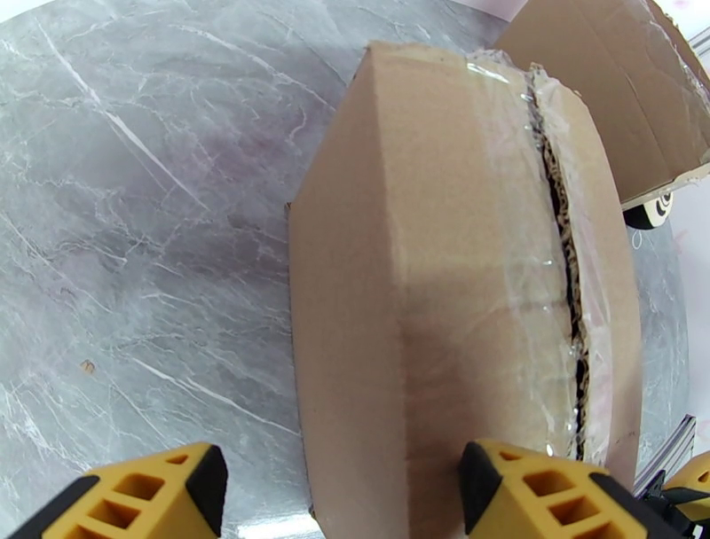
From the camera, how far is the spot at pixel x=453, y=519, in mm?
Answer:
About 88 millimetres
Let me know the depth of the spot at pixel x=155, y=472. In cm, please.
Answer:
About 6.8 centimetres
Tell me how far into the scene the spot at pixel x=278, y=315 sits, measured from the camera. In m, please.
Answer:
About 0.246 metres
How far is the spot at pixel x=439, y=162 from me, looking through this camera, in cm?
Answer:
About 10.8 centimetres
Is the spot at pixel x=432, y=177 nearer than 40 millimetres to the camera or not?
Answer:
No
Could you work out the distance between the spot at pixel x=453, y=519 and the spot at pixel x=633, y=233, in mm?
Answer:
About 521 millimetres
